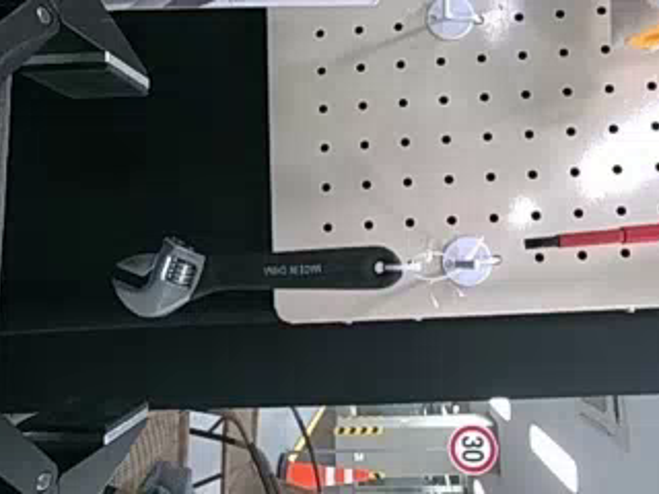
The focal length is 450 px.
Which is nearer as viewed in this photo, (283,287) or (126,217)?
(283,287)

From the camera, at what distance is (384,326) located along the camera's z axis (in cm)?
35.3

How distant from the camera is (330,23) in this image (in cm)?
34.0

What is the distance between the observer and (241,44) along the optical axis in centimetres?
39.3

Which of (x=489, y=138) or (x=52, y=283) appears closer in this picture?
(x=489, y=138)

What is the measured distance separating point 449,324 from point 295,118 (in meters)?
0.199

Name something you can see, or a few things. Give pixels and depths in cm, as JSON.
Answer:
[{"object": "black wrench", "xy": [256, 272], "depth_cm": 23.7}]

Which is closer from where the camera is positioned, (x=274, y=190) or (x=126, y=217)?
(x=274, y=190)

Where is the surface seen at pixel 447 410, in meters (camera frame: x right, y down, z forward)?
(1.138, 1.572, 4.219)

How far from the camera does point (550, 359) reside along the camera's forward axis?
1.084 ft

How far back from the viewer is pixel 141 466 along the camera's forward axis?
1285 millimetres

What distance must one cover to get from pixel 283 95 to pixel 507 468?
14.539 feet

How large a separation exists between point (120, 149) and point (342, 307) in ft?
0.813

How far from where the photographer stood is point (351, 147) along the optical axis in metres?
0.338

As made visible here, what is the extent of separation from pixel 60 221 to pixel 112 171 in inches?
2.49

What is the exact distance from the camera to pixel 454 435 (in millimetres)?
4165

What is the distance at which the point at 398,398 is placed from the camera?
0.345 meters

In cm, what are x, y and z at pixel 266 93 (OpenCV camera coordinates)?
(-5.3, -13.2, 38.7)
